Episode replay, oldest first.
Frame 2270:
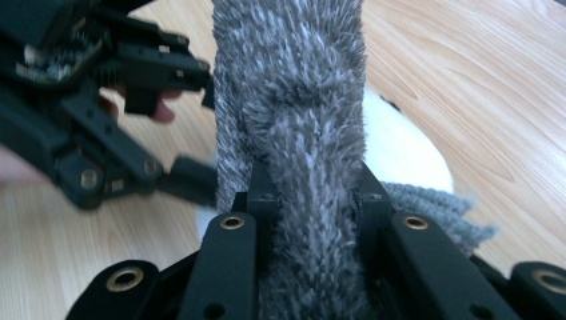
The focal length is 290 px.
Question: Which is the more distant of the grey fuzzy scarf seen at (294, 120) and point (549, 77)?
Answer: point (549, 77)

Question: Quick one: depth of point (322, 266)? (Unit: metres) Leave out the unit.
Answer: 0.071

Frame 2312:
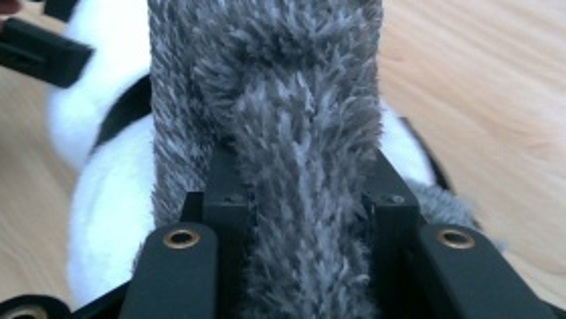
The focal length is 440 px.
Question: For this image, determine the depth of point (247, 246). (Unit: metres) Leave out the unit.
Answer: 0.078

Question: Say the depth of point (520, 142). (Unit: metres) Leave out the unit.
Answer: 0.273

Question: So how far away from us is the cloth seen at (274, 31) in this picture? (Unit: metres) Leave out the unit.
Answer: 0.080

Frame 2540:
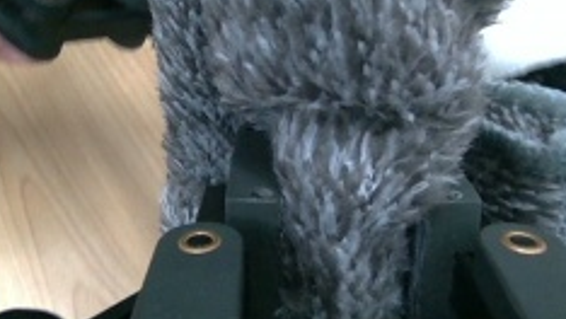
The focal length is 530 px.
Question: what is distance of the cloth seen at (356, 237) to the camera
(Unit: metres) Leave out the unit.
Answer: 0.077

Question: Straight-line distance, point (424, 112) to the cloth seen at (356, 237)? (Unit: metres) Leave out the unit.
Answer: 0.021

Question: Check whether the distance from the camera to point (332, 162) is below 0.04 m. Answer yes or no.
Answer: No.

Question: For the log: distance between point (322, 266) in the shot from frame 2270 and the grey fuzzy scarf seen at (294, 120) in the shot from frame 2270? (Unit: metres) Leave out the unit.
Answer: 0.039

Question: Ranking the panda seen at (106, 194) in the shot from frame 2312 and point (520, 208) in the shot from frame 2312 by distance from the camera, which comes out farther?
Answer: point (520, 208) in the shot from frame 2312

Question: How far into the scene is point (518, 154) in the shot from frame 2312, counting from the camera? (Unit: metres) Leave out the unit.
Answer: 0.269

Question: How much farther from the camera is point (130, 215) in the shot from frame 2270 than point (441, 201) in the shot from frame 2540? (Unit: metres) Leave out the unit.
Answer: 0.165

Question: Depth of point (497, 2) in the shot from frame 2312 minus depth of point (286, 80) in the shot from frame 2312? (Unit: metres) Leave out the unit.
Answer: 0.258

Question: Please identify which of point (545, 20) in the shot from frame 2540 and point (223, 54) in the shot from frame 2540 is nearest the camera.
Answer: point (223, 54) in the shot from frame 2540

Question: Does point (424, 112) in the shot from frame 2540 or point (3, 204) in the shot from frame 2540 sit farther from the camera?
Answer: point (3, 204) in the shot from frame 2540

